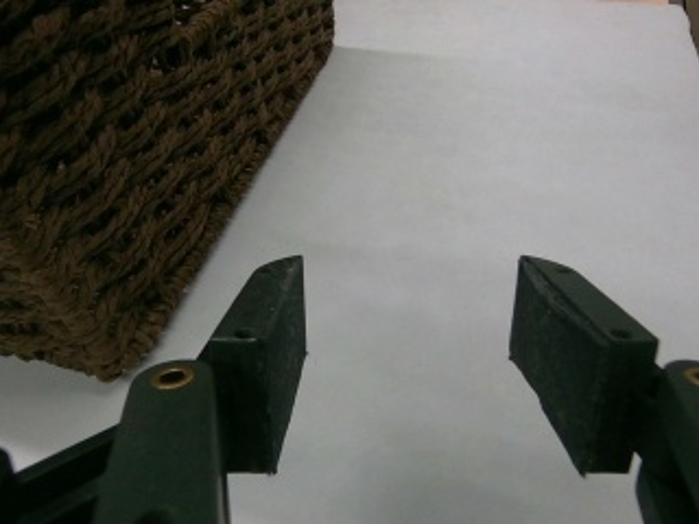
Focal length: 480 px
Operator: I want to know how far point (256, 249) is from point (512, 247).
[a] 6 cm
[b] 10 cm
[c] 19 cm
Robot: [b] 10 cm
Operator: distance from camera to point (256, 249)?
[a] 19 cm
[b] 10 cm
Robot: [a] 19 cm
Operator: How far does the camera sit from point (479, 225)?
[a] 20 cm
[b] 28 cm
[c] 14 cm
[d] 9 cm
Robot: [a] 20 cm
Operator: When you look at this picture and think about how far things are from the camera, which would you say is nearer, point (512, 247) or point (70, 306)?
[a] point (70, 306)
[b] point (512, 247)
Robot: [a] point (70, 306)
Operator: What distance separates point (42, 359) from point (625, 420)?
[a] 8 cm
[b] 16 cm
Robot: [b] 16 cm
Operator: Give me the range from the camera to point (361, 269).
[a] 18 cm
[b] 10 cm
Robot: [a] 18 cm
